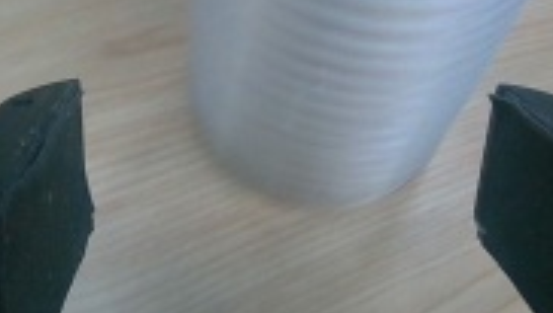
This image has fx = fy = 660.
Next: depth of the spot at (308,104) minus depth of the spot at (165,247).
-2.3 cm
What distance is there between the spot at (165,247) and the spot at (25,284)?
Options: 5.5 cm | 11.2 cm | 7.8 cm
7.8 cm
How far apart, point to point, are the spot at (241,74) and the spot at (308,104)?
1.5 cm
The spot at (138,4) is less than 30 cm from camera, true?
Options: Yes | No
Yes
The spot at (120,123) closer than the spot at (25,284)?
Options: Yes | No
No
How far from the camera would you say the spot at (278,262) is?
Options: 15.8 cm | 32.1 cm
15.8 cm
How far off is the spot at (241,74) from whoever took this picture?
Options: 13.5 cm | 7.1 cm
13.5 cm
